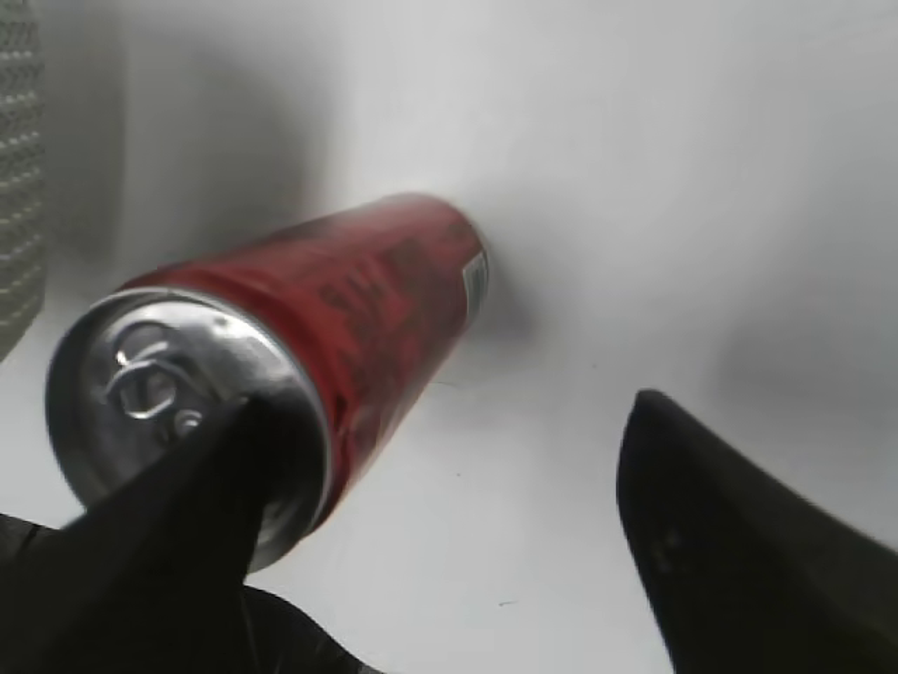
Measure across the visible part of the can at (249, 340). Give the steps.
Real size: about 5.2 cm
Edges: (155, 271), (385, 441)
Size in pixels = sqrt((385 - 155)^2 + (441 - 271)^2) = 286 px
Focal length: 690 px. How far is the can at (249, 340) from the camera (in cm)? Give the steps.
Depth = focal length * real size / size in pixels = 690 * 5.2 / 286 = 12.5 cm
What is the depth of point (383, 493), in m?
0.278
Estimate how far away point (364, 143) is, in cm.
24.0
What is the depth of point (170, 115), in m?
0.251
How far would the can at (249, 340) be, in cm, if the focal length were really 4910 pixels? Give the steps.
Depth = focal length * real size / size in pixels = 4910 * 5.2 / 286 = 89.3 cm
